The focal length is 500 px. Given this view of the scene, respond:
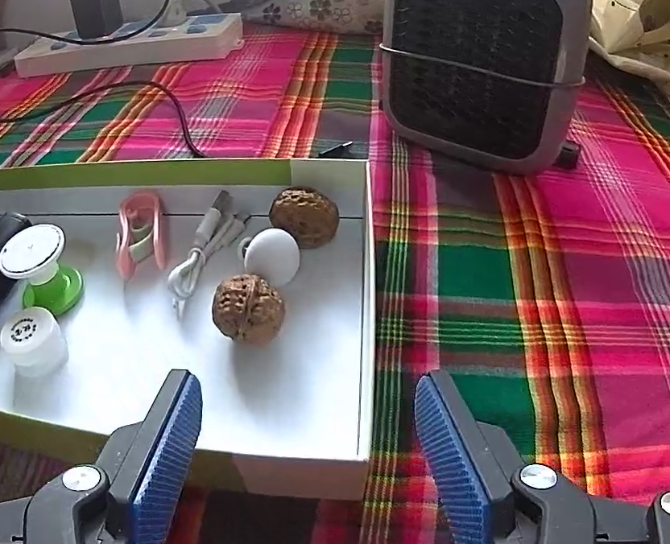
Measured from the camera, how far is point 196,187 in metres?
0.235

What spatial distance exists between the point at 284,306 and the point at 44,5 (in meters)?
0.601

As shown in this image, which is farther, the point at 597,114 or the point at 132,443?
the point at 597,114

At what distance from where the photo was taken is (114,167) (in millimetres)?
232

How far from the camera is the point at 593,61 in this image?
0.428 m

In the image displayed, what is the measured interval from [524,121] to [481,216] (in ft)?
0.189

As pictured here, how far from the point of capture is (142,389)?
0.179m

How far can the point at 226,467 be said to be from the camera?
0.134 m

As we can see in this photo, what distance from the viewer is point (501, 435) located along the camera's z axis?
0.090 m

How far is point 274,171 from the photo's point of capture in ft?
0.753

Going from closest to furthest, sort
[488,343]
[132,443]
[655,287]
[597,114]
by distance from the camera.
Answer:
[132,443] < [488,343] < [655,287] < [597,114]

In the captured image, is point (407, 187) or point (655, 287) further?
point (407, 187)

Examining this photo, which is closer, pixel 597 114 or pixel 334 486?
pixel 334 486

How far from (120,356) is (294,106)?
0.742 feet

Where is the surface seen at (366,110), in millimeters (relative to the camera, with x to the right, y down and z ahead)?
(24, -115, 341)

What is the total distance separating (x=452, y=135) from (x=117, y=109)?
25.8 cm

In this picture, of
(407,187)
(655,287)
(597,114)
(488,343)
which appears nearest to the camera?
(488,343)

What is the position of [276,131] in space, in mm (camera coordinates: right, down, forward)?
(-38, -93, 317)

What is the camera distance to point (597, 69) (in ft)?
1.420

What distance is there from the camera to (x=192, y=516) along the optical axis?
0.481ft

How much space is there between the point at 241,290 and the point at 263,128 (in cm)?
17.3

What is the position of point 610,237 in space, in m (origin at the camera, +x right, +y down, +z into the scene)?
(0.153, -0.018, 0.244)

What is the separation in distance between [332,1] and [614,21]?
28.5cm
